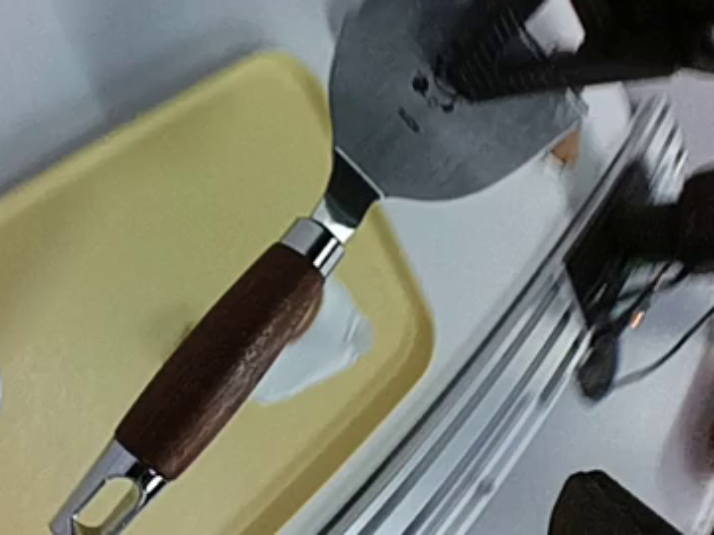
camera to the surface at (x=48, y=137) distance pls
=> around 26.9 cm
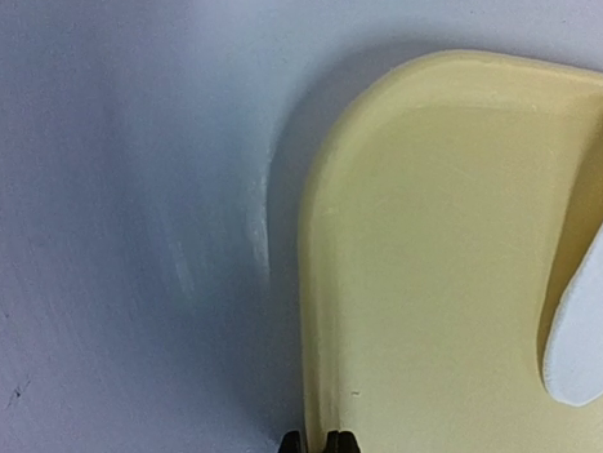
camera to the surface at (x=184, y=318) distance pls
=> around 8.4 cm
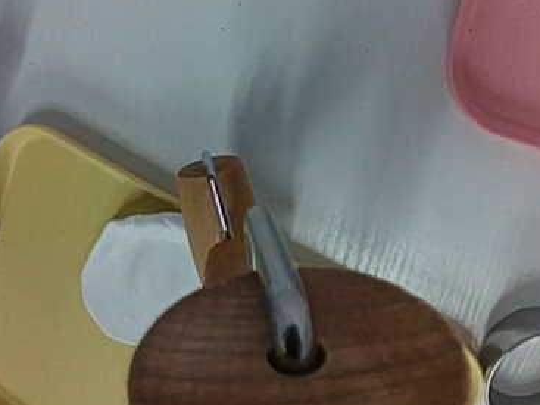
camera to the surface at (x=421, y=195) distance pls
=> around 25.5 cm
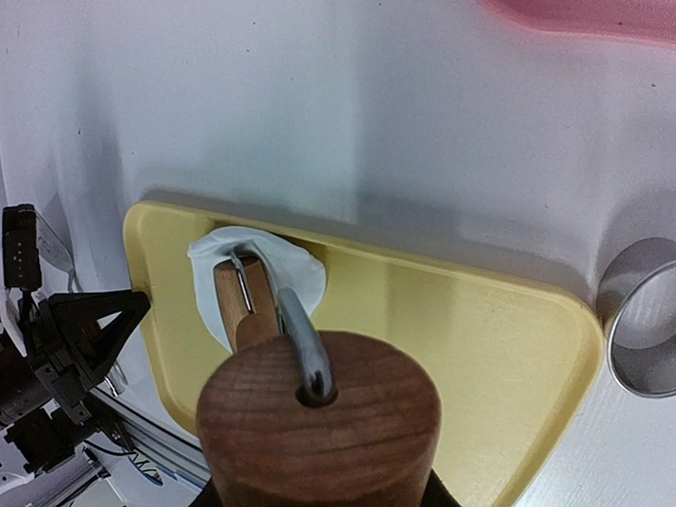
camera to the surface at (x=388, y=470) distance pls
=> around 6.1 cm
